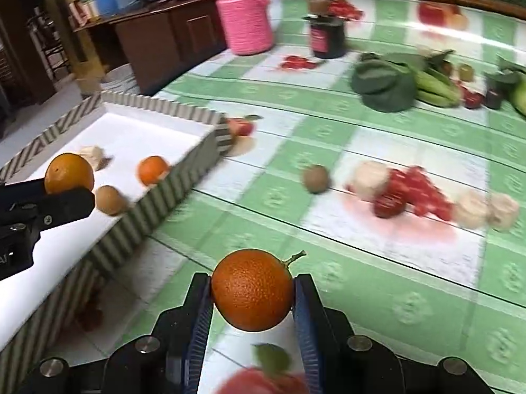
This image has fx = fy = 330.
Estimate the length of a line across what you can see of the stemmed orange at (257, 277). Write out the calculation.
Actual size ≈ 2.9 cm
Edges: (254, 331), (259, 249)
Size in the image = √((259 − 254)² + (331 − 249)²) = 82 px
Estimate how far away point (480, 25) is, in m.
0.370
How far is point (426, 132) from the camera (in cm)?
28.3
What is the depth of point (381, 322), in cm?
17.1
